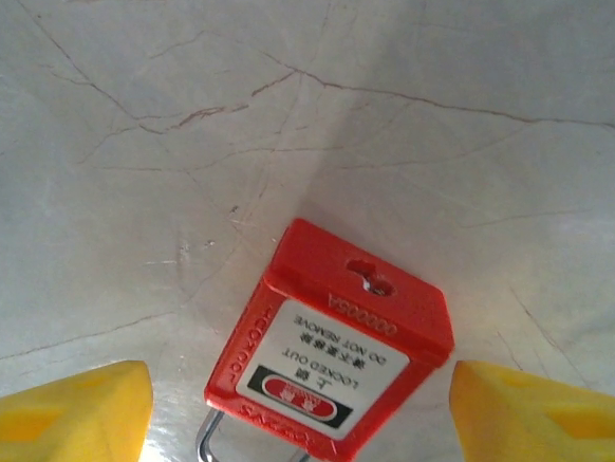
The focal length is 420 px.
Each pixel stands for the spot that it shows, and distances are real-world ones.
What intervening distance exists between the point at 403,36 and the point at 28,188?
0.094m

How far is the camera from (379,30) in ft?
0.241

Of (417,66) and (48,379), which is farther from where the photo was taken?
(48,379)

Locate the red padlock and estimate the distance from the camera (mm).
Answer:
[330,357], 83 mm

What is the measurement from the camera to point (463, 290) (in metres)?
0.095

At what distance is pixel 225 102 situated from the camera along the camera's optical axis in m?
0.084

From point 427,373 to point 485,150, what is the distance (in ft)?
0.146

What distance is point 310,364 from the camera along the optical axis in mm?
85

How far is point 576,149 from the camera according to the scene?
7.8 cm

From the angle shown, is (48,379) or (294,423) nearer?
(294,423)

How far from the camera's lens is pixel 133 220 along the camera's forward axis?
0.329 feet

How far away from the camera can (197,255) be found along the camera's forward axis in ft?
0.335

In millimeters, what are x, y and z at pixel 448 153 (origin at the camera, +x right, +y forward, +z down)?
(28, 82, -15)

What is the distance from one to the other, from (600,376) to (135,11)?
0.427 ft

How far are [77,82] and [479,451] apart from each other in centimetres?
11.2

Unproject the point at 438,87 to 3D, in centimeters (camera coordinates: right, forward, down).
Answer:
(2.4, 7.6, -2.6)

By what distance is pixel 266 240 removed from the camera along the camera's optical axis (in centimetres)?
9.7

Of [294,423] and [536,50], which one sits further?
[294,423]

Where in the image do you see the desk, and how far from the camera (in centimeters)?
(176, 131), 8.8 centimeters
